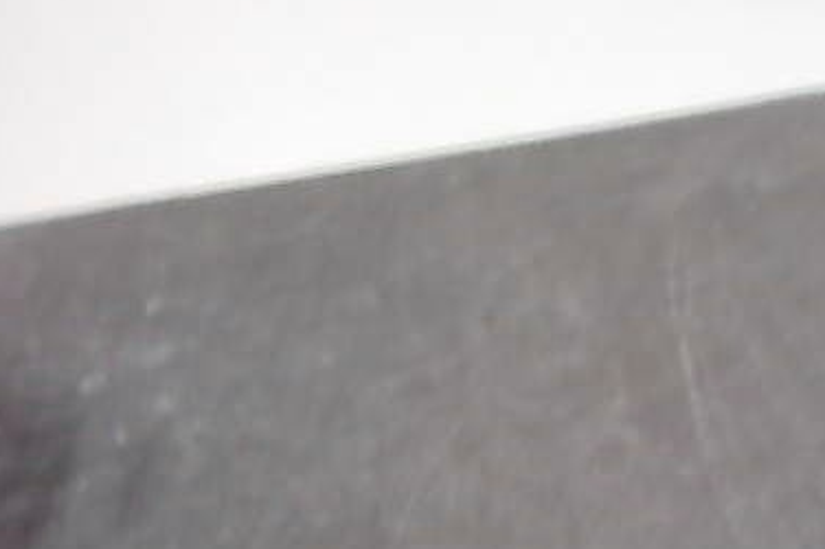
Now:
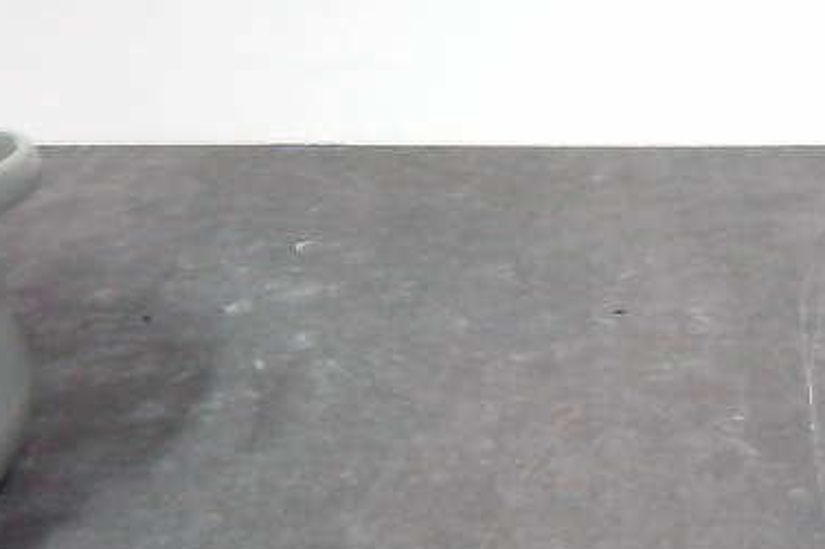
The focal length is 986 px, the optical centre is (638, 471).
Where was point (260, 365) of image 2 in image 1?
[122, 438]
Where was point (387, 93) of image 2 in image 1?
[219, 134]
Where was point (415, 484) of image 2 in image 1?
[298, 532]
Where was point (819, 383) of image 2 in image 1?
[694, 355]
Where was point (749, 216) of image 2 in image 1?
[607, 199]
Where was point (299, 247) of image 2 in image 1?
[150, 308]
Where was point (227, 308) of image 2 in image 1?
[81, 385]
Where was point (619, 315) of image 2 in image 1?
[489, 321]
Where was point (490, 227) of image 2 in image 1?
[346, 254]
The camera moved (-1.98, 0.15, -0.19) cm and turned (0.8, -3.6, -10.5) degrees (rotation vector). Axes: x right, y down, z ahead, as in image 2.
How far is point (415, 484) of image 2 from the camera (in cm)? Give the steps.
In image 1: (298, 532)
Lens distortion: small
Without the rotation = (298, 532) rotated by (-0.8, 3.6, 10.5) degrees = (359, 488)
Disparity in x = 359 - 415 = -56 px
Pixels from centre = 359 - 638 = -279 px
Depth = (focal length × move right - pixels from centre × move ahead) / disparity = (986 × (-1.98) - (-279) × (-0.19)) / (-56) = (-1952.28 - 53.01) / (-56) = -2005.29 / (-56) = 35.8 cm
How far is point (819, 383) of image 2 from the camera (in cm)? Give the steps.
In image 1: (694, 355)
Lens distortion: small
Without the rotation = (694, 355) rotated by (-0.8, 3.6, 10.5) degrees = (775, 386)
Disparity in x = 775 - 819 = -44 px
Pixels from centre = 775 - 638 = 137 px
Depth = (focal length × move right - pixels from centre × move ahead) / disparity = (986 × (-1.98) - 137 × (-0.19)) / (-44) = (-1952.28 - (-26.03)) / (-44) = -1926.25 / (-44) = 43.8 cm
